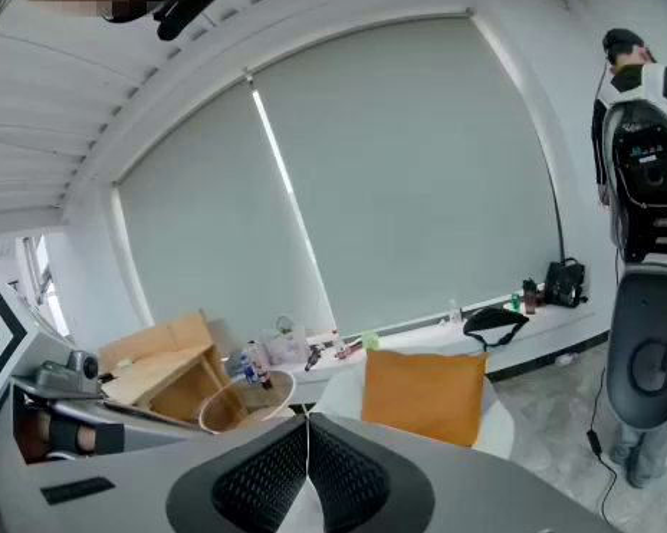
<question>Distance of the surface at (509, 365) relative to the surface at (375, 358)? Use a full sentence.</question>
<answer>Taking depth into account, the surface at (375, 358) and the surface at (509, 365) are 0.93 m apart.</answer>
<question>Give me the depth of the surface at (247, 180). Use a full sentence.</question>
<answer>Relative to the camera, the surface at (247, 180) sits at a depth of 1.47 m.</answer>
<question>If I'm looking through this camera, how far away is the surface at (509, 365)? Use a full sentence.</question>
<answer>The z-distance from the camera to the surface at (509, 365) is 1.07 m.</answer>
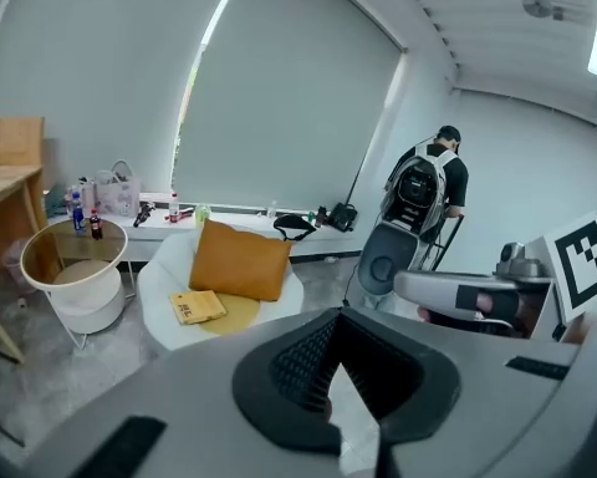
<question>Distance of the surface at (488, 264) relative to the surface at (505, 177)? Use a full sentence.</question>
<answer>Taking depth into account, the surface at (505, 177) and the surface at (488, 264) are 1.15 m apart.</answer>
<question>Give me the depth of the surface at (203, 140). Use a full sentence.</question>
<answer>Relative to the camera, the surface at (203, 140) sits at a depth of 1.17 m.</answer>
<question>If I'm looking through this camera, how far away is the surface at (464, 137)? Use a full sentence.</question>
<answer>The z-distance from the camera to the surface at (464, 137) is 1.69 m.</answer>
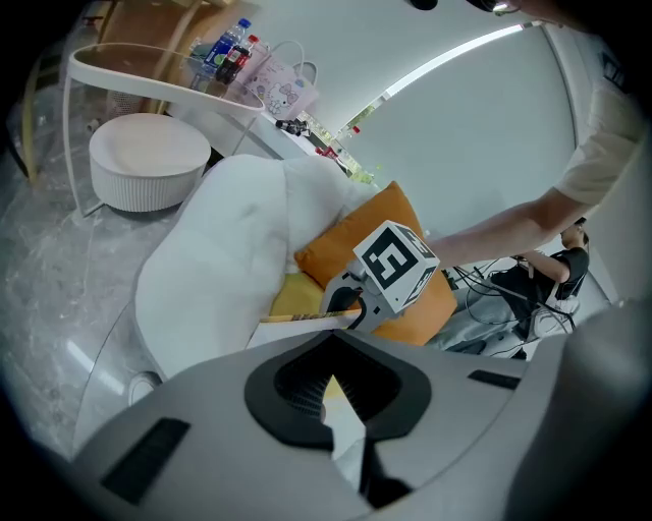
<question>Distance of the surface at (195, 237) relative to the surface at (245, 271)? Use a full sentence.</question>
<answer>Taking depth into account, the surface at (245, 271) and the surface at (195, 237) are 0.08 m apart.</answer>
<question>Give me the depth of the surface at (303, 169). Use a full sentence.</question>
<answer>Relative to the camera, the surface at (303, 169) sits at a depth of 0.34 m.</answer>
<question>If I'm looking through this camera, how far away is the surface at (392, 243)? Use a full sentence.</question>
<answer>The z-distance from the camera to the surface at (392, 243) is 0.15 m.</answer>
